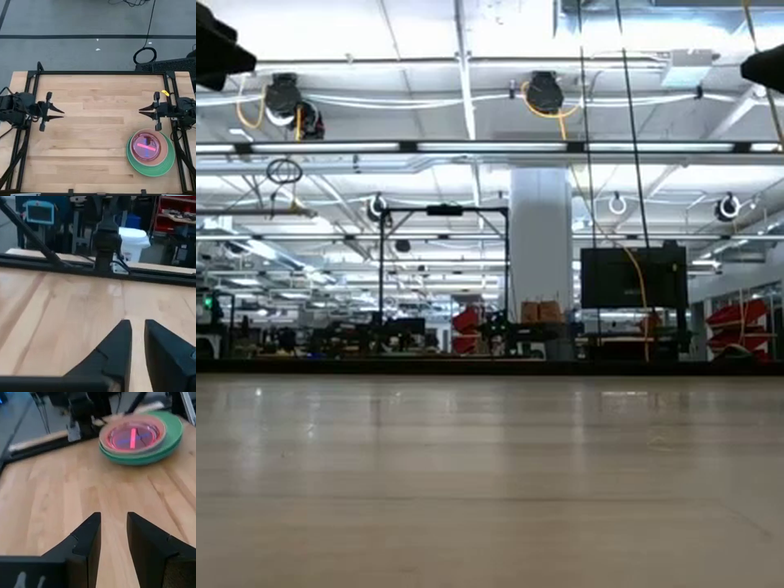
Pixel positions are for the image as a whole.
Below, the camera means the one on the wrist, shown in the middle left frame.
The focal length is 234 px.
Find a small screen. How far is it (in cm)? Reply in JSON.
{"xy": [37, 212], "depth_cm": 231.3}
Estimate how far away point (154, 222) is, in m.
3.481
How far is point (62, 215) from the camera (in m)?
2.486
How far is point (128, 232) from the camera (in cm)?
235.8
